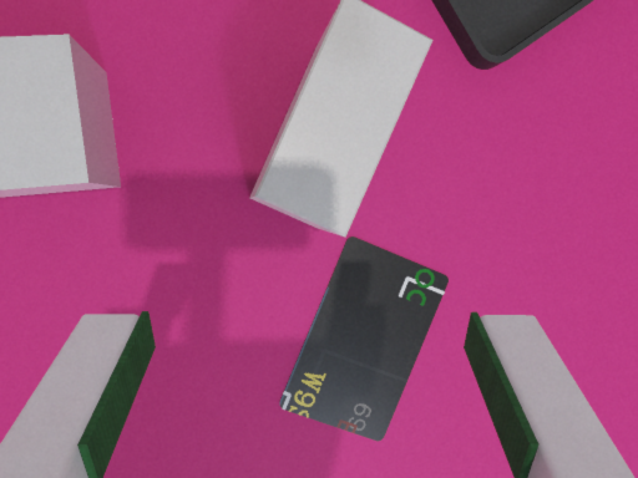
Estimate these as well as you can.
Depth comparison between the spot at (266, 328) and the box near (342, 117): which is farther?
the spot at (266, 328)
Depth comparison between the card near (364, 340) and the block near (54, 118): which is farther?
the card
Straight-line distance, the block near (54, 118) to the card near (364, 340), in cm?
around 15.5 centimetres
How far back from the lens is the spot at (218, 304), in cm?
around 22.2 centimetres
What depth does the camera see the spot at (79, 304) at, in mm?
around 213 millimetres
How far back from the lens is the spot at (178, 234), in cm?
around 21.7 centimetres
